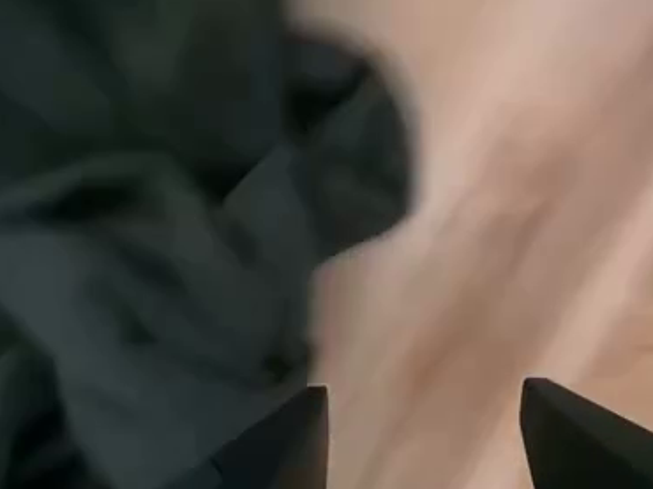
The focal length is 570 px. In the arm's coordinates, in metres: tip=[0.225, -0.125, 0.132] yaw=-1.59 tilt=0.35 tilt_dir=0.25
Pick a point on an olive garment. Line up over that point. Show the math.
Olive garment: pixel (30, 253)
Spot straight below the gripper: (424, 348)
Error right in the picture: about -0.121 m
Error up in the picture: about 0.037 m
Picture right, in the arm's axes = (cos(yaw), sin(yaw)) = (cos(-1.59), sin(-1.59)) = (-0.019, -1.000)
Picture up, in the arm's axes = (-sin(yaw), cos(yaw)) = (1.000, -0.019)
Move = error right * picture right + error up * picture up = -0.121 * (-0.019, -1.000) + 0.037 * (1.000, -0.019) = (0.039, 0.120) m
New position = tip + move = (0.225, -0.125) + (0.039, 0.120) = (0.264, -0.005) m
Distance to move = sqrt(0.039^2 + 0.120^2) = 0.126 m
Already lined up (within 0.02 m)? 0.126 >= 0.02, so no
